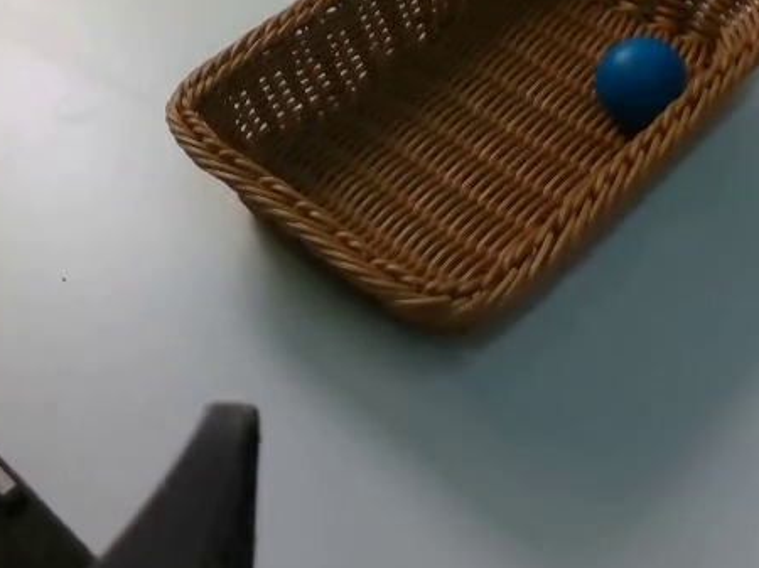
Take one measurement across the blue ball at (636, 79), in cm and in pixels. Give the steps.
Actual size ≈ 4.3 cm
Edge pixels: (605, 110), (670, 46)
Size in the image = √((670 - 605)² + (110 - 46)²) = 91 px
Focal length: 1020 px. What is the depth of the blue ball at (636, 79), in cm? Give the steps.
Distance = focal length × actual size / size in the image = 1020 × 4.3 / 91 = 48.2 cm
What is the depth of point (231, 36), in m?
0.63
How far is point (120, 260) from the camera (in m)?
0.52
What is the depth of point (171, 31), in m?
0.64
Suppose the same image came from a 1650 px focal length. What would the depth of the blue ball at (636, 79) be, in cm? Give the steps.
Distance = focal length × actual size / size in the image = 1650 × 4.3 / 91 = 78.0 cm
